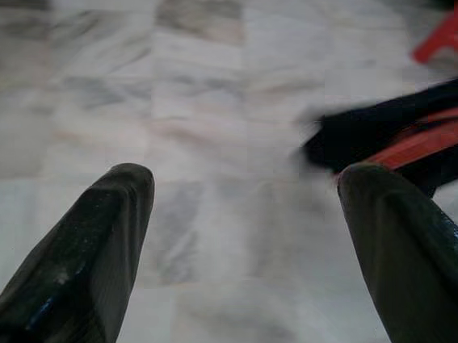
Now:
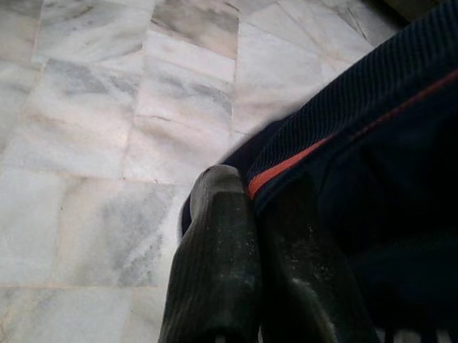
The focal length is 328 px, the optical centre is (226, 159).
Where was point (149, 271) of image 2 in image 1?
[188, 268]
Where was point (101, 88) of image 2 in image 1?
[118, 98]
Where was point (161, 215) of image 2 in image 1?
[192, 212]
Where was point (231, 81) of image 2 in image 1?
[241, 69]
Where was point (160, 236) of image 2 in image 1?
[194, 232]
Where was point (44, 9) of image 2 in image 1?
[52, 31]
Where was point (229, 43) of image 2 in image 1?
[235, 30]
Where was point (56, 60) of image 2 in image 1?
[72, 78]
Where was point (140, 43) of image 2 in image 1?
[148, 47]
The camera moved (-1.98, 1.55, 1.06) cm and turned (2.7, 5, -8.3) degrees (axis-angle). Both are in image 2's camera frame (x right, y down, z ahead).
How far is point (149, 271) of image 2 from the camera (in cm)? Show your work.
In image 1: (188, 268)
Lens distortion: small
Without the rotation = (188, 268) rotated by (-2.7, -5, 8.3) degrees = (141, 278)
Disparity in x = 141 − 149 = -8 px, too small to triangulate
Estimated depth ≈ 71.7 cm
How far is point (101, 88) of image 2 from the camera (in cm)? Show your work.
In image 1: (118, 98)
Lens distortion: small
Without the rotation = (118, 98) rotated by (-2.7, -5, 8.3) degrees = (96, 95)
Disparity in y = 95 − 88 = 7 px, too small to triangulate
Estimated depth ≈ 91.3 cm
